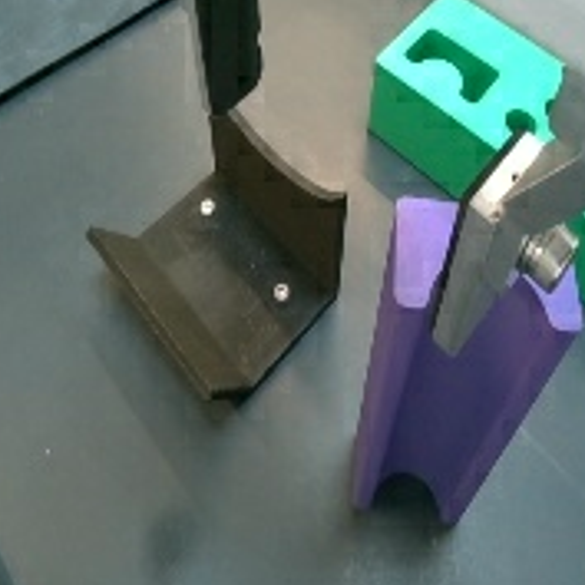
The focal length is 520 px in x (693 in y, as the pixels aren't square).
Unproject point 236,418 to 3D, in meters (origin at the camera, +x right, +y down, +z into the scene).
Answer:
(-0.033, 0.055, 0.305)

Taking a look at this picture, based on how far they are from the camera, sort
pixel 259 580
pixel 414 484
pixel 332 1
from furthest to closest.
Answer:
pixel 332 1 > pixel 414 484 > pixel 259 580

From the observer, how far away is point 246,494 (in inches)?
11.26

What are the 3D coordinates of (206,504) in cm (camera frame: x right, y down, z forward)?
(-4.7, 8.7, 28.4)

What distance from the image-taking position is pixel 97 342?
12.93 inches

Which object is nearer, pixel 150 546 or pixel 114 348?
pixel 150 546

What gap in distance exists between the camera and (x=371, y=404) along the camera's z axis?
0.212m

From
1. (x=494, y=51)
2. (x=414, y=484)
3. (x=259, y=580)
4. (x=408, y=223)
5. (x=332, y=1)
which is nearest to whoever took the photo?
(x=408, y=223)

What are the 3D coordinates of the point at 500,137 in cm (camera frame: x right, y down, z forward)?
(13.7, -7.7, 33.5)

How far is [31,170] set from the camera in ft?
1.289

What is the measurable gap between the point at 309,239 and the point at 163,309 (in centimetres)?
9.4

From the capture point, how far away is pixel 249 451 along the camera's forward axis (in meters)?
0.297

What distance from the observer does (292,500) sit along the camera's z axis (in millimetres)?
284

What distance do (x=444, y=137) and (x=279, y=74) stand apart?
0.156 meters

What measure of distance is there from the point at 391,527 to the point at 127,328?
185mm

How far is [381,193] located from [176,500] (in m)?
0.215

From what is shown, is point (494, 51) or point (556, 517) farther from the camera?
point (494, 51)

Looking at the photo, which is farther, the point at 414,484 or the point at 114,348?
the point at 114,348

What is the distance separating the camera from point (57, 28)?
0.441 m

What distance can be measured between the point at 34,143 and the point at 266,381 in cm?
24.2

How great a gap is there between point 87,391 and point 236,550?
0.384ft

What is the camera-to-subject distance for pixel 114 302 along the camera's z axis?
1.119ft

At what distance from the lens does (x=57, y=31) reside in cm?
44.1
